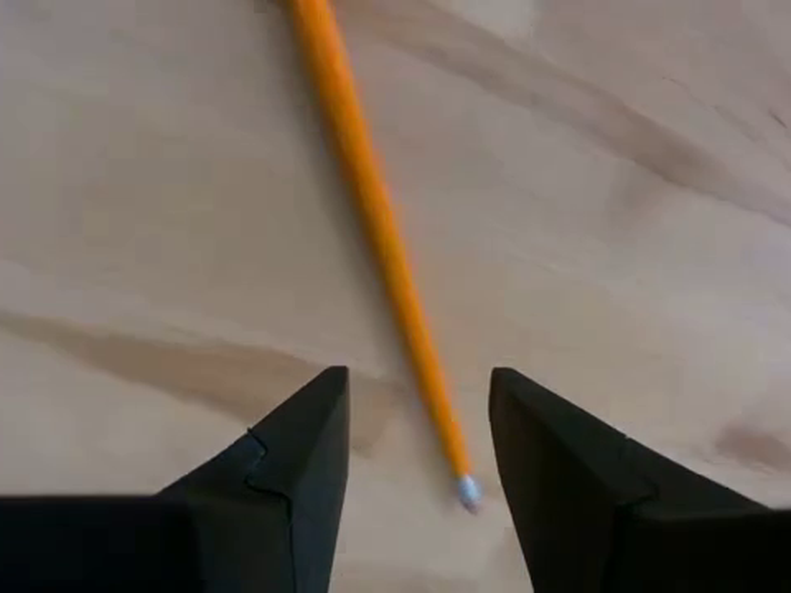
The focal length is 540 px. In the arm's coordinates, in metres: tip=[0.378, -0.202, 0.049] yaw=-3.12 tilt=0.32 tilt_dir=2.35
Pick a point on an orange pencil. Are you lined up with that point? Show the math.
Orange pencil: at (376, 231)
Spot straight below the gripper: (376, 282)
Offset right in the image ≈ 0.000 m
Offset up in the image ≈ 0.017 m
Image right, in the arm's axes = (cos(yaw), sin(yaw)) = (cos(-3.12), sin(-3.12)) = (-1.000, -0.022)
Image up, in the arm's axes = (-sin(yaw), cos(yaw)) = (0.022, -1.000)
Move = offset right × image right + offset up × image up = 0.000 × (-1.000, -0.022) + 0.017 × (0.022, -1.000) = (0.000, -0.017) m
Target = tip + move = (0.378, -0.202) + (0.000, -0.017) = (0.378, -0.219) m
Distance to move = √(0.000² + (-0.017)²) = 0.017 m
Lined up (within 0.02 m)? 0.017 < 0.02, so yes
